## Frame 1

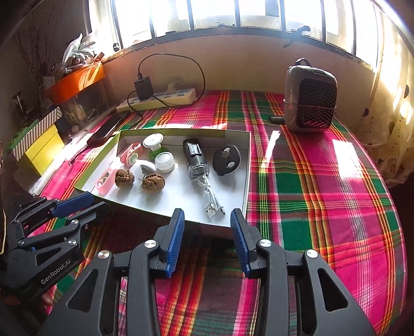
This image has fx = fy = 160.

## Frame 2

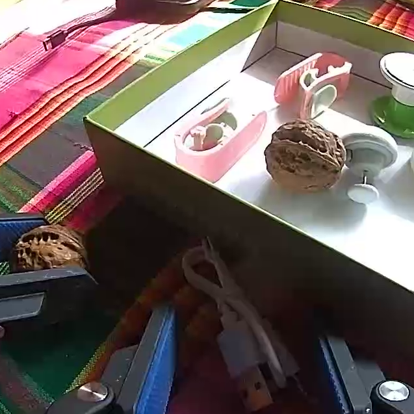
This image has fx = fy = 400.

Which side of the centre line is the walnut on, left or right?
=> right
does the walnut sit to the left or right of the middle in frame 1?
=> left
